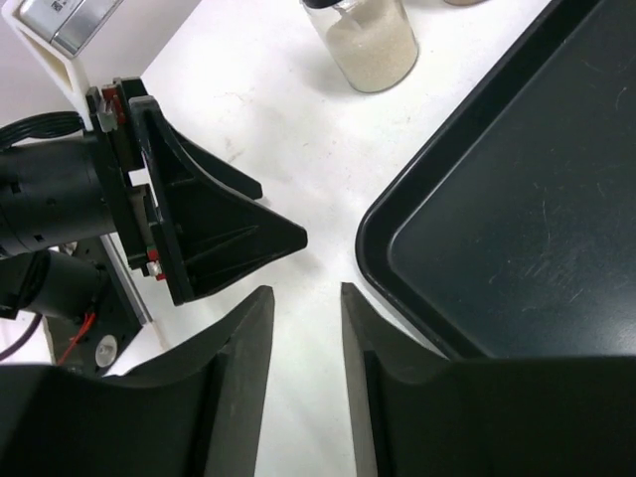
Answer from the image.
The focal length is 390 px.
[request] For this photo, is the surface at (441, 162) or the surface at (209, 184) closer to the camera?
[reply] the surface at (209, 184)
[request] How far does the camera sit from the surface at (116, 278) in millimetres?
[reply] about 402 millimeters
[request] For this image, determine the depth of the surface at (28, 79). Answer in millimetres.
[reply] about 536 millimeters
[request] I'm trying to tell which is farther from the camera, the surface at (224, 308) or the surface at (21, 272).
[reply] the surface at (21, 272)
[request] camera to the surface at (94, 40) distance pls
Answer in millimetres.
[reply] about 557 millimeters
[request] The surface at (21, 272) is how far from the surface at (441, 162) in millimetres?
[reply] about 351 millimeters
